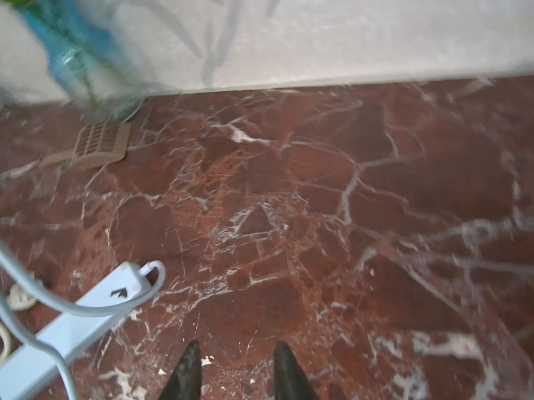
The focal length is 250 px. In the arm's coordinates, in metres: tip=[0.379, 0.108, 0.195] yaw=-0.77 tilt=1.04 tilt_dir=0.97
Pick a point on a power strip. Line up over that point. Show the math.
Power strip: at (8, 386)
Spot straight below the gripper: (288, 366)
Gap right in the image ≈ -0.311 m
Gap up in the image ≈ -0.021 m
Image right, in the arm's axes = (cos(yaw), sin(yaw)) = (cos(-0.77), sin(-0.77)) = (0.718, -0.696)
Image up, in the arm's axes = (-sin(yaw), cos(yaw)) = (0.696, 0.718)
Move = gap right × image right + gap up × image up = -0.311 × (0.718, -0.696) + (-0.021) × (0.696, 0.718) = (-0.238, 0.201) m
New position = tip + move = (0.379, 0.108) + (-0.238, 0.201) = (0.141, 0.309) m
Distance to move = √((-0.238)² + 0.201²) = 0.312 m
Already lined up (within 0.02 m)? 0.312 ≥ 0.02, so no
